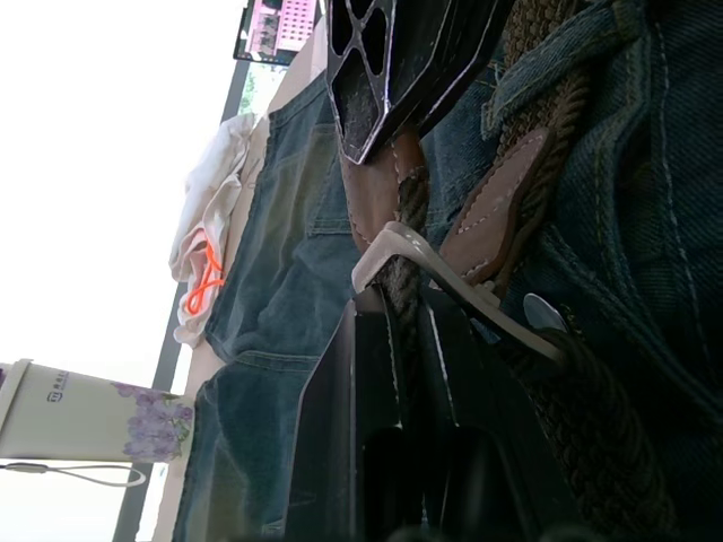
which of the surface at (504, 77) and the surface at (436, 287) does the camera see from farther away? The surface at (504, 77).
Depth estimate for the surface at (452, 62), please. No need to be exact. 85 millimeters.
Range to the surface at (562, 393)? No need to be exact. 88 millimeters.
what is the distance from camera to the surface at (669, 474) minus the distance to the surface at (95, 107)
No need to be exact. -716 millimeters.
